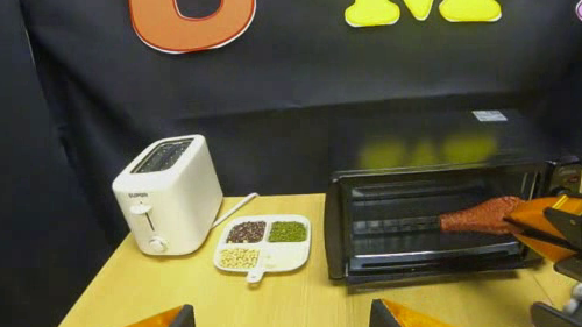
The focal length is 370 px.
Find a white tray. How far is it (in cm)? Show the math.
Pixel: (268, 255)
Endpoints: (215, 252), (310, 245)
Apparent size = sqrt((310 - 215)^2 + (252 - 245)^2) = 95 px
Real size: about 15.1 cm
Distance from the camera = focal length * real size / apparent size = 370 * 15.1 / 95 = 58.8 cm
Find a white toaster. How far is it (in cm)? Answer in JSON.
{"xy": [169, 194], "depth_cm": 51.2}
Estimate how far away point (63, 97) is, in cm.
67.4
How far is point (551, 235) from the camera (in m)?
0.28
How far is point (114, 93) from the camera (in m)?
0.69
